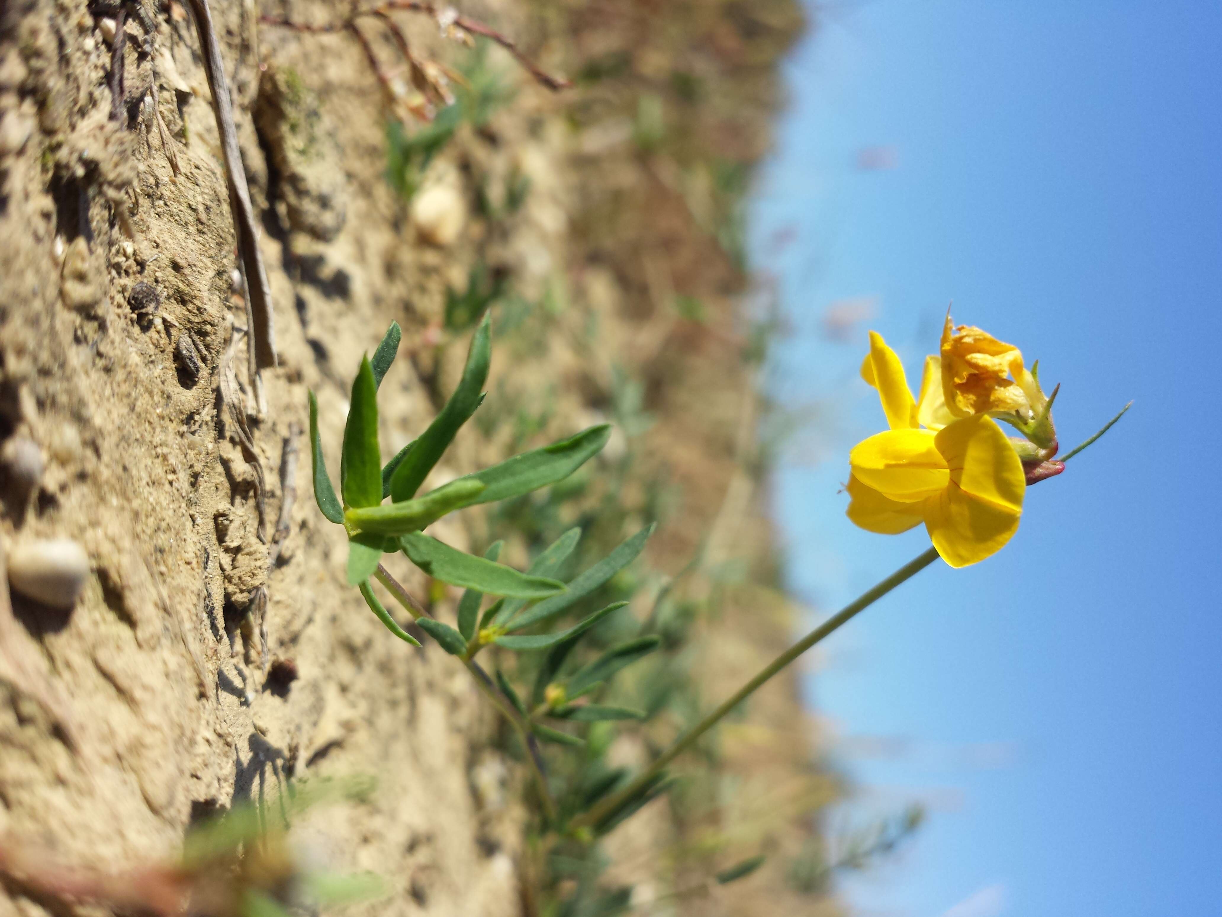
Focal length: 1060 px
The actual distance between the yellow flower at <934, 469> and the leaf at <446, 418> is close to 3.8cm.
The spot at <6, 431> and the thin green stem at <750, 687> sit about 6.0cm from each other.
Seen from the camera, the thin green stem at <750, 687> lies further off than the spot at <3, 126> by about 3.2cm.
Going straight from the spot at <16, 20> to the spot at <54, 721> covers 4.1cm.
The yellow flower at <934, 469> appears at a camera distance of 8.4cm.
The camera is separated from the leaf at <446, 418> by 7.3cm.
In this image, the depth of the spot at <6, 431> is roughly 6.1cm.
